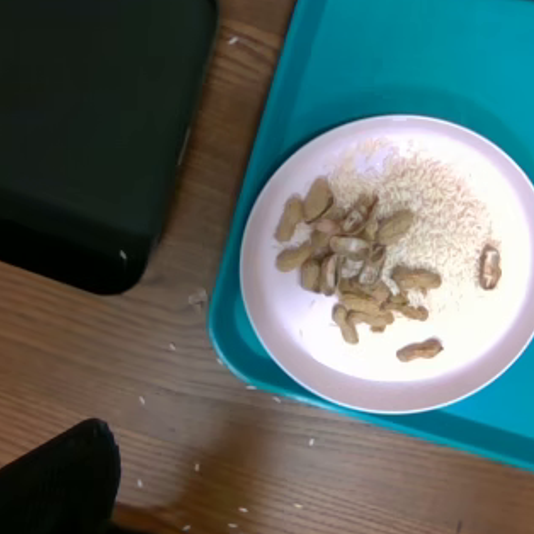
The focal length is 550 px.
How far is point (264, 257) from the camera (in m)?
0.34
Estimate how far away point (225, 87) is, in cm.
32.2
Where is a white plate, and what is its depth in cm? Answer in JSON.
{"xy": [366, 381], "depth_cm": 36.3}
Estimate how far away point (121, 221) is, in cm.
34.1
